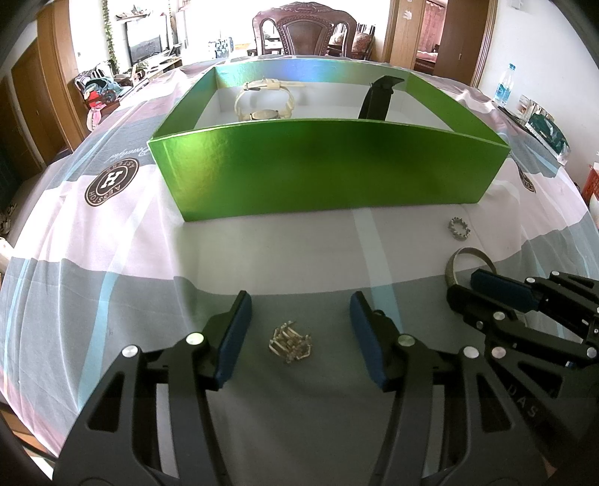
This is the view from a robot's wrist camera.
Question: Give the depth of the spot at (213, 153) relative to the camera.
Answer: 11.6 centimetres

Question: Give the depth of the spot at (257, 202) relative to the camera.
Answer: 15.4 centimetres

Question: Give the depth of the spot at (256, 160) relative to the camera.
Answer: 12.5 centimetres

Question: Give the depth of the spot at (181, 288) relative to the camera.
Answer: 11.6 centimetres

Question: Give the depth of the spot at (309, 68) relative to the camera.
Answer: 24.1 centimetres

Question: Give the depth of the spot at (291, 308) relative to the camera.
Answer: 12.7 centimetres

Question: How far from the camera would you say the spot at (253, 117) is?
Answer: 22.4 centimetres

